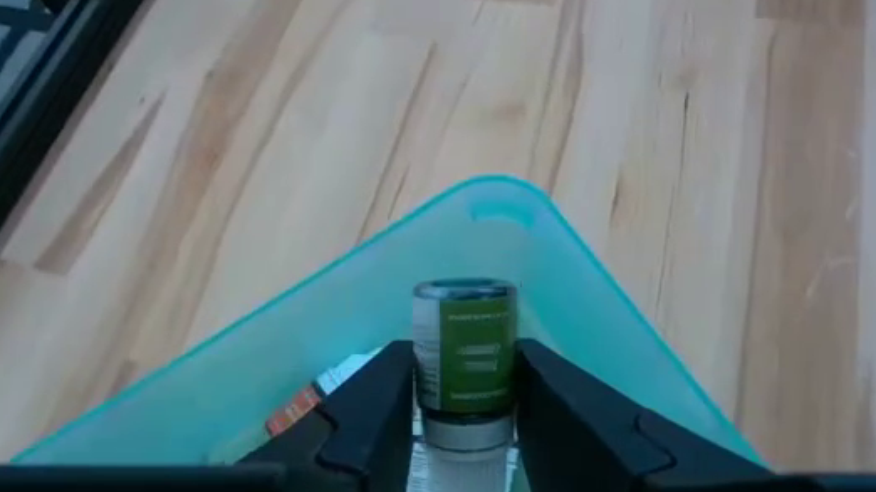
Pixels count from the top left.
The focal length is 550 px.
(1) Where is the green-labelled food coloring bottle seen at <465, 356> left-right relative to the gripper fingers, and how far? Tell me briefly.
Solution: Best guess: 0.2 centimeters left.
(2) To aim the TCP right at the green-labelled food coloring bottle seen at <465, 356>, is that up or down in the image? Tell me briefly.
Solution: The answer is up.
